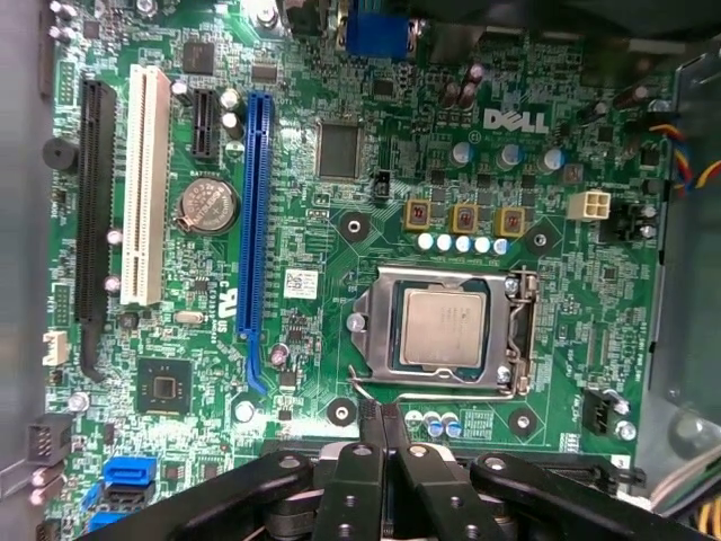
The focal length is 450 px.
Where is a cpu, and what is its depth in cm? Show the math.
Location: (444, 327)
Endpoints: (402, 325), (483, 331)
Span in the image = sqrt((483 - 402)^2 + (331 - 325)^2) = 81 px
Actual span: about 3.2 cm
Depth = focal length * actual span / span in the image = 450 * 3.2 / 81 = 17.8 cm
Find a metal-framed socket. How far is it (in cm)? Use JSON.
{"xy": [371, 338], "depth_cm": 18.0}
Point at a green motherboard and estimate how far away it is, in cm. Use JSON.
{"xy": [304, 169], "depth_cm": 17.7}
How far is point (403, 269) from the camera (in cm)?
17.8
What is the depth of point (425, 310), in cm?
17.7
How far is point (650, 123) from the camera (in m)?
0.17
